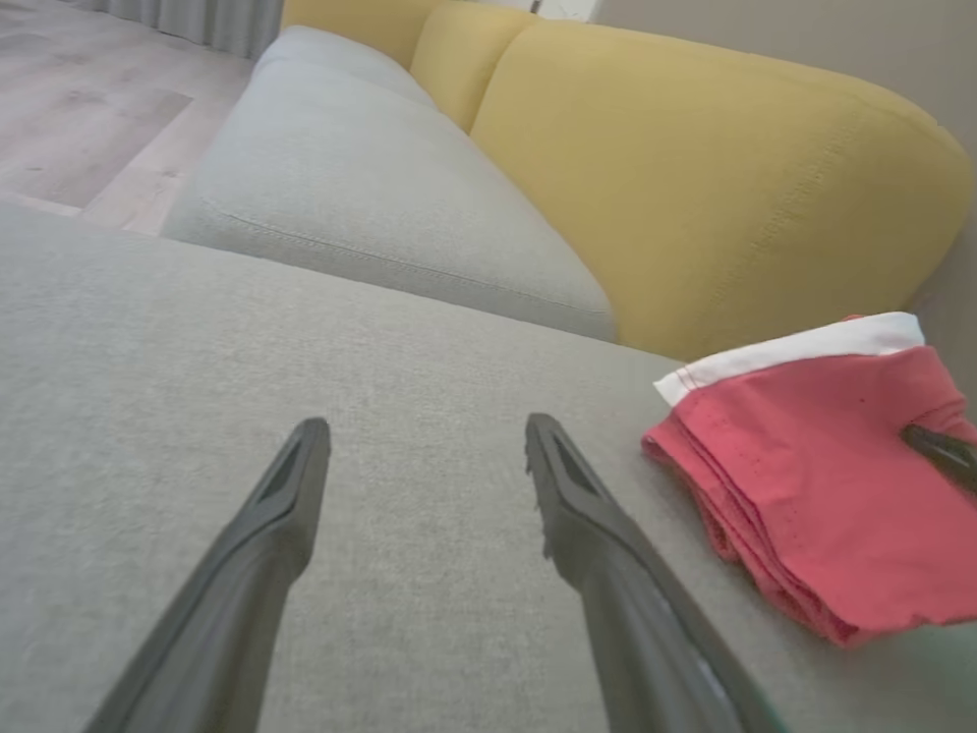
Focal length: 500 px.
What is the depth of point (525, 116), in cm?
112.7
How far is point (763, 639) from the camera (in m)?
0.217
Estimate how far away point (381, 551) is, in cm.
18.7
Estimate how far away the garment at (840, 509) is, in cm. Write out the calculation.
Physical span: about 12.5 cm
Opposite edges: (801, 360), (874, 635)
Span in the image = sqrt((874 - 801)^2 + (635 - 360)^2) = 285 px
Depth = focal length * physical span / span in the image = 500 * 12.5 / 285 = 21.9 cm
